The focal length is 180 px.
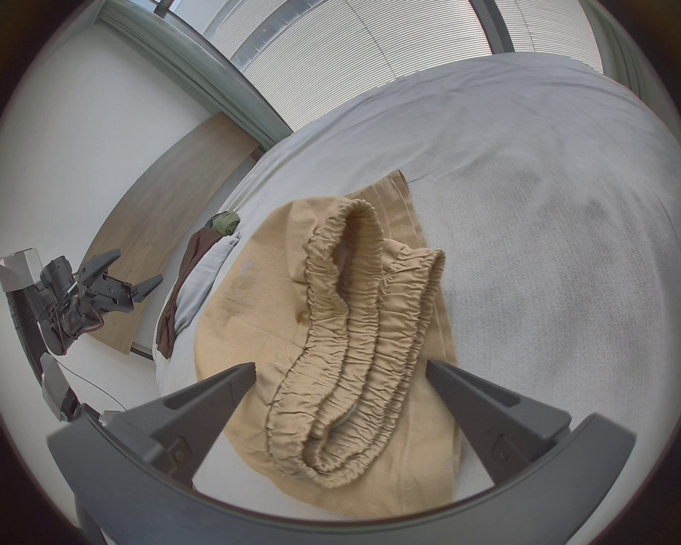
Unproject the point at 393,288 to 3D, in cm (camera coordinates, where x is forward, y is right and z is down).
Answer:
(9.7, 2.9, 0.8)

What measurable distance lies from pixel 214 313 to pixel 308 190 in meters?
0.248

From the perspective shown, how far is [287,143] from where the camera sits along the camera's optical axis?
82.5cm

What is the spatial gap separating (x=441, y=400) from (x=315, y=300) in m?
0.090

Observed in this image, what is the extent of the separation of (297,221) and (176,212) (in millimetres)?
1035

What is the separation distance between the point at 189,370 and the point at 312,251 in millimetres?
354

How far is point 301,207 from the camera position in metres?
0.150

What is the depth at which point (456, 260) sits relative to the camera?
109 millimetres

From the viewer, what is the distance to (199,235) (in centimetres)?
48.8

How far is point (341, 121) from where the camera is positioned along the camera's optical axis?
46.8cm

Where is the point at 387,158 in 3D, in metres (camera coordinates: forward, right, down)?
(0.215, 0.062, -0.151)

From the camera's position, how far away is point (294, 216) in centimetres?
14.6

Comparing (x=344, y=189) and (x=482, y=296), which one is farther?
(x=344, y=189)

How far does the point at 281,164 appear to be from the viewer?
538mm

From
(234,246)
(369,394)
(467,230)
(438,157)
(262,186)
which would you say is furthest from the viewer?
(262,186)

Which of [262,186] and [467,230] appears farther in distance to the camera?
[262,186]

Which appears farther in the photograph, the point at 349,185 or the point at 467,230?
the point at 349,185

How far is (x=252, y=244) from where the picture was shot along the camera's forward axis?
0.181 m

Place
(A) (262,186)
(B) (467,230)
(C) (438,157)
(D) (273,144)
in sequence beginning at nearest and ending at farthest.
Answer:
(B) (467,230)
(C) (438,157)
(A) (262,186)
(D) (273,144)

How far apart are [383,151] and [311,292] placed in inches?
9.19

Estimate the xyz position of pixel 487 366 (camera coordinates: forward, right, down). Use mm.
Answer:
(72, 75, 48)

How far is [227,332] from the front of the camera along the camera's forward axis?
0.135 m

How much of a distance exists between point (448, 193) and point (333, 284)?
12.5 cm
